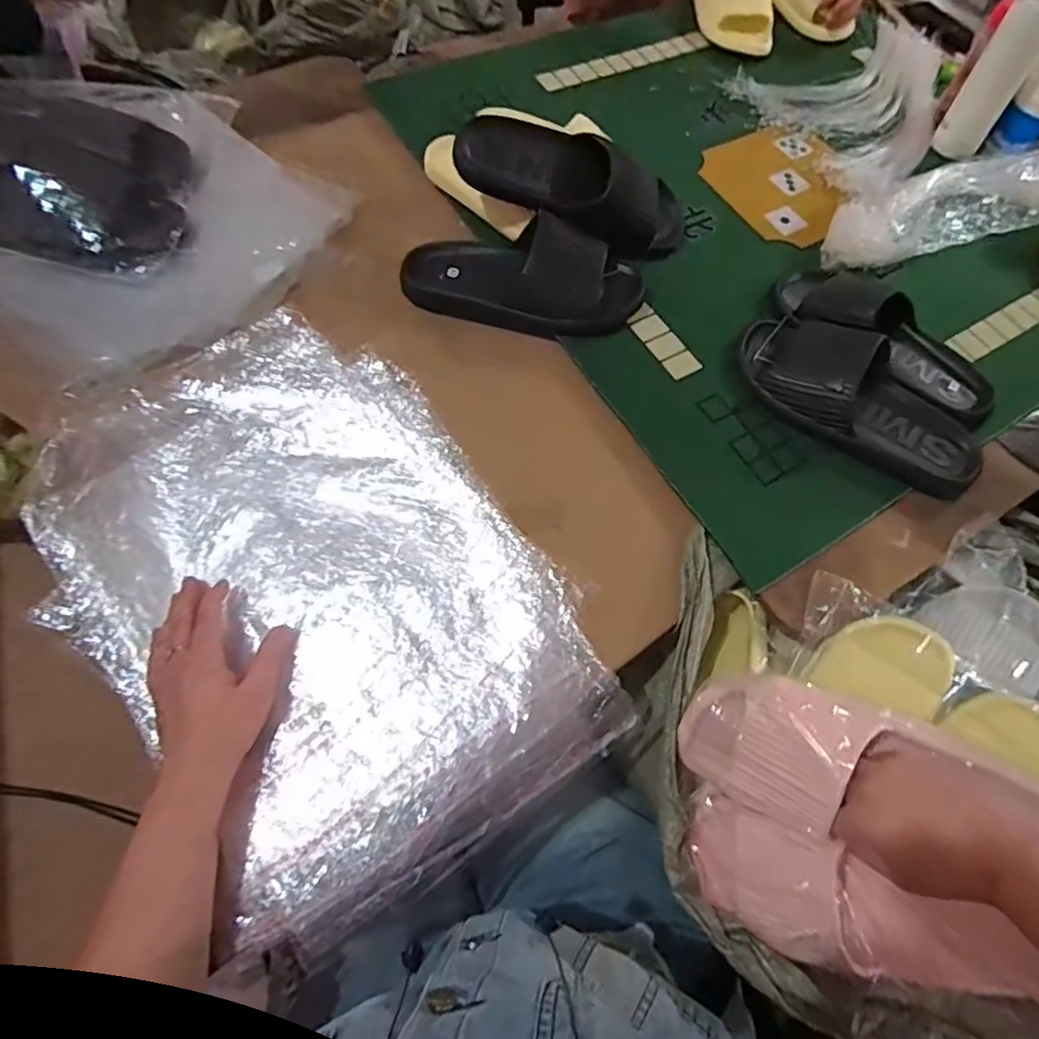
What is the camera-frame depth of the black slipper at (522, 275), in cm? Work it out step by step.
Edges: (412, 249), (643, 303)
True size parallel to the image plane ≈ 27.0 cm
Size in the image = sqrt((643 - 412)^2 + (303 - 249)^2) = 237 px
Focal length ≈ 580 px
Depth = focal length * true size / size in the image = 580 * 27.0 / 237 = 66.1 cm
